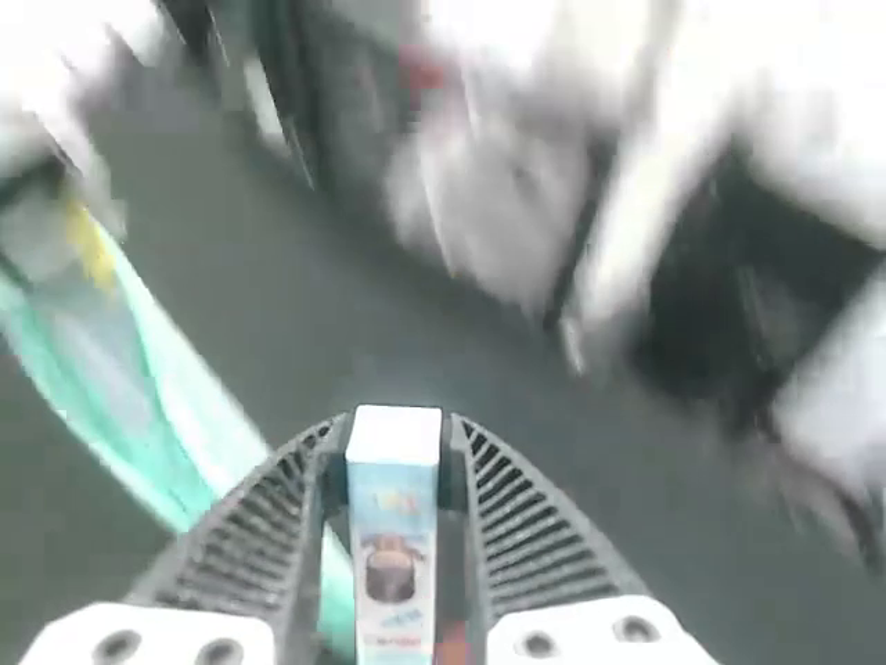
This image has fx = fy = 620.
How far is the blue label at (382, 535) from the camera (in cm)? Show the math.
Real size ≈ 1.7 cm
Edges: (350, 534), (436, 537)
Size in the image = √((436 - 350)² + (537 - 534)²) = 86 px
Depth = focal length × real size / size in the image = 620 × 1.7 / 86 = 12.3 cm
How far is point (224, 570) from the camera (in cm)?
8.4
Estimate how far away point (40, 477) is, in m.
0.33
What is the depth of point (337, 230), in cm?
52.8
